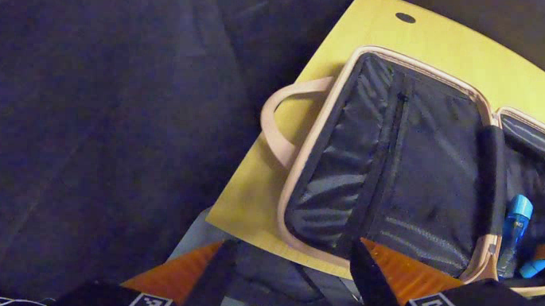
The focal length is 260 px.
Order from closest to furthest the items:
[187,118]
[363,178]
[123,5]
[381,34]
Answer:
[363,178] → [123,5] → [381,34] → [187,118]

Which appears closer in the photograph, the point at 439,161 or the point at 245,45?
the point at 439,161

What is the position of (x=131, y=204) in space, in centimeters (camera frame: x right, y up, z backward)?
(-37.2, -16.0, -59.4)

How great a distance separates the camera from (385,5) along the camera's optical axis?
53.3 cm

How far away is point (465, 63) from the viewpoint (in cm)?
42.7

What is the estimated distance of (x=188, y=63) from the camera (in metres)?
0.516

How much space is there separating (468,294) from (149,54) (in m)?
0.574

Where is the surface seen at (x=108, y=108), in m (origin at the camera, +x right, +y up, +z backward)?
(-0.335, 0.092, -0.437)

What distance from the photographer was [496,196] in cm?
22.1

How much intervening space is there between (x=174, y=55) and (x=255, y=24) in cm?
24.9

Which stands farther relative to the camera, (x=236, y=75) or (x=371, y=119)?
(x=236, y=75)

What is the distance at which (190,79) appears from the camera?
542 mm

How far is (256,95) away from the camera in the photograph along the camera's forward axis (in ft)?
2.454

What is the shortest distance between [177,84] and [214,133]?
0.196 meters

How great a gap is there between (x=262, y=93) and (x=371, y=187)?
577 mm

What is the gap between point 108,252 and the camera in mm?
551

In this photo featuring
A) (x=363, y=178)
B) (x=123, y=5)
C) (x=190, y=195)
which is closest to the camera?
(x=363, y=178)

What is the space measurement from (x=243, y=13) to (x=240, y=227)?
0.555m

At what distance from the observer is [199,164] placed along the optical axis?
0.703 metres

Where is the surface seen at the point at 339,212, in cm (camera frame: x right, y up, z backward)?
(6.7, -7.1, -25.3)

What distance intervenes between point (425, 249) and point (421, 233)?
2.1 cm

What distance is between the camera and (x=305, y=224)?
246 millimetres

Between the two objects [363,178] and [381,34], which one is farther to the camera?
[381,34]
